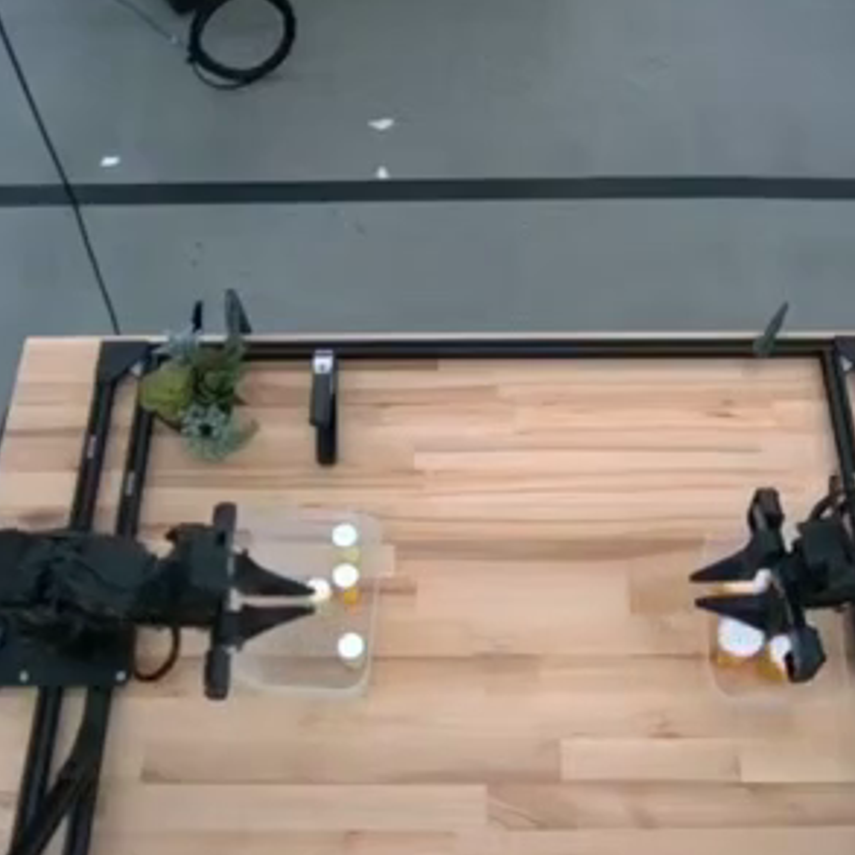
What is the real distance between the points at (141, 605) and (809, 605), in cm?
60.7
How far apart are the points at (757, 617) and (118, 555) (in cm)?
56.9
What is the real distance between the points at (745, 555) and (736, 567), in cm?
1.5
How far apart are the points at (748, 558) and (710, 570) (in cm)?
3.7
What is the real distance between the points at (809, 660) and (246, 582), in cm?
51.8
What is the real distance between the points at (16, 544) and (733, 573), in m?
0.655
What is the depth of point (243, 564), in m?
0.867
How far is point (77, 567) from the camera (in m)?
0.756
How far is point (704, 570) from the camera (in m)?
0.873
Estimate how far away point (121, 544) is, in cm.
77.0
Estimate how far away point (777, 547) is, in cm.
86.9
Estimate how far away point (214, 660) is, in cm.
81.5
